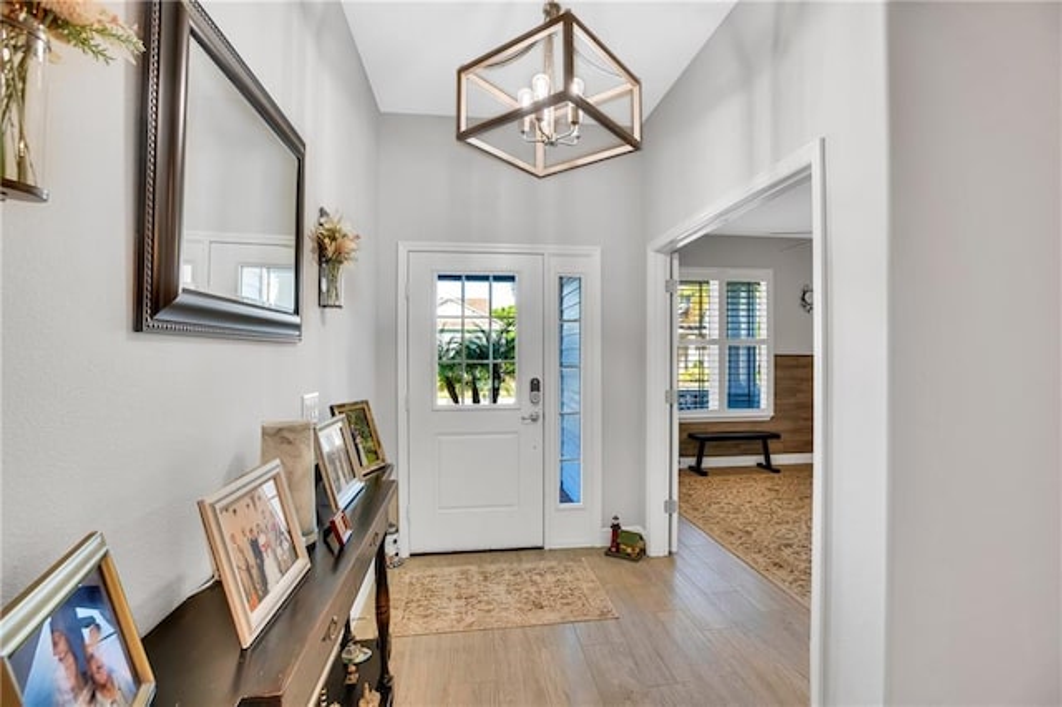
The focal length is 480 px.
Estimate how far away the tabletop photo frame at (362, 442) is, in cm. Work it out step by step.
Edges: (346, 402), (381, 469)
Actual size ≈ 31.2 cm
Size in the image = √((381 − 346)² + (469 − 402)²) = 76 px
Distance from the camera = focal length × actual size / size in the image = 480 × 31.2 / 76 = 197.1 cm
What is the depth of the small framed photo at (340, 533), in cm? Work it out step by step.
Edges: (338, 512), (337, 555)
Actual size ≈ 10.5 cm
Size in the image = √((338 − 337)² + (555 − 512)²) = 43 px
Distance from the camera = focal length × actual size / size in the image = 480 × 10.5 / 43 = 117.2 cm
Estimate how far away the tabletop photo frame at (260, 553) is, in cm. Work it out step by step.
Edges: (277, 460), (242, 648)
Actual size ≈ 35.0 cm
Size in the image = √((277 − 242)² + (648 − 460)²) = 191 px
Distance from the camera = focal length × actual size / size in the image = 480 × 35.0 / 191 = 88.0 cm
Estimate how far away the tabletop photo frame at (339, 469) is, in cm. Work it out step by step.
Edges: (324, 420), (349, 507)
Actual size ≈ 28.3 cm
Size in the image = √((349 − 324)² + (507 − 420)²) = 91 px
Distance from the camera = focal length × actual size / size in the image = 480 × 28.3 / 91 = 149.3 cm
